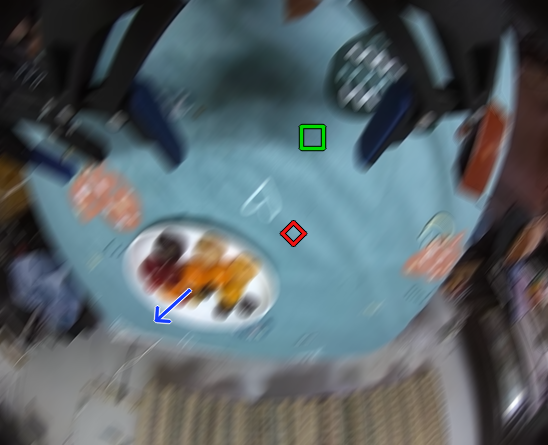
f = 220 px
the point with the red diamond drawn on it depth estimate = 295 millimeters
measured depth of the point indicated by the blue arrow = 443 millimeters
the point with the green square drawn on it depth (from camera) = 222 millimeters
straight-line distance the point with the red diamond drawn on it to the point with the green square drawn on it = 132 millimeters
